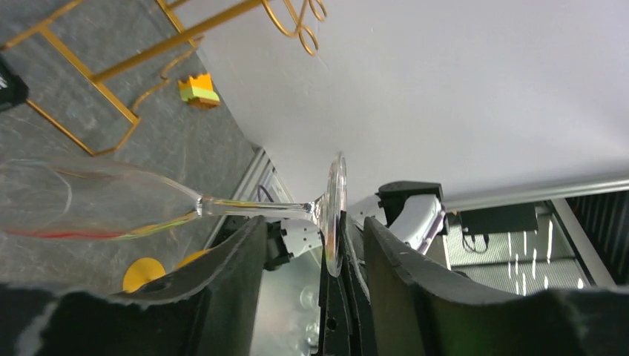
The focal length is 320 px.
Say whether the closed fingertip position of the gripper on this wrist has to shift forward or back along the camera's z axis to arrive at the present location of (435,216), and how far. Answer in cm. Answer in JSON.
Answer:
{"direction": "forward", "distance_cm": 36.3}

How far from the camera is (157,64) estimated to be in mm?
586

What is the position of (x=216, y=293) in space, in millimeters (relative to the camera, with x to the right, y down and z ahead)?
(-22, 25, 69)

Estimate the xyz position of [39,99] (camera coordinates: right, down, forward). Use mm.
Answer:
(-350, -99, 396)

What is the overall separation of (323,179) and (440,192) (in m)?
0.41

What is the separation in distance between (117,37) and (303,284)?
0.75 meters

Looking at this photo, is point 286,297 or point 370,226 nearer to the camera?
point 370,226

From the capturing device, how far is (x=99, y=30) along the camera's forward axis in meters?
0.49

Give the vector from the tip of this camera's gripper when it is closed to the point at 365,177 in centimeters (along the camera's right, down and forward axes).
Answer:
(12.8, -2.2, 73.6)

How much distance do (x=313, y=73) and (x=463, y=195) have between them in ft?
1.69

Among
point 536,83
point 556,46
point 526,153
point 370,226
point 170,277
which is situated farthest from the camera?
point 526,153

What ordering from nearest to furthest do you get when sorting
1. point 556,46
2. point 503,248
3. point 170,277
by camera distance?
point 170,277
point 556,46
point 503,248

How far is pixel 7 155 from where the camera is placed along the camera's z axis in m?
0.36

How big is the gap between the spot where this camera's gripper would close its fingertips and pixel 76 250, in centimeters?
40.7

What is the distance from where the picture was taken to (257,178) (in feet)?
2.71

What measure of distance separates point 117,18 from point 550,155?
0.93 meters

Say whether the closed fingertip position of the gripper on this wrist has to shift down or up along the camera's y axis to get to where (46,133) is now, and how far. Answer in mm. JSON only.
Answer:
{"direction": "up", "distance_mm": 76}

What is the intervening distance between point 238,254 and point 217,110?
2.270 feet

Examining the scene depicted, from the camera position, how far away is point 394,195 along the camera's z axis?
22.74 inches

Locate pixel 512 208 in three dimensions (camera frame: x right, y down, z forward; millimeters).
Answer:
(570, 86, 942)

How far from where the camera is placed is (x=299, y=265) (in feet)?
3.13

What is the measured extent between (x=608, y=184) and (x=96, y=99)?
3.459 feet

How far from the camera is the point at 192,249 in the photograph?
0.58 m

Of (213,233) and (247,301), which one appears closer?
(247,301)

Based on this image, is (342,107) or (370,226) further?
(342,107)

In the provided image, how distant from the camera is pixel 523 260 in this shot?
429.4 cm

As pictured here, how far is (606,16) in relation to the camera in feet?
1.87
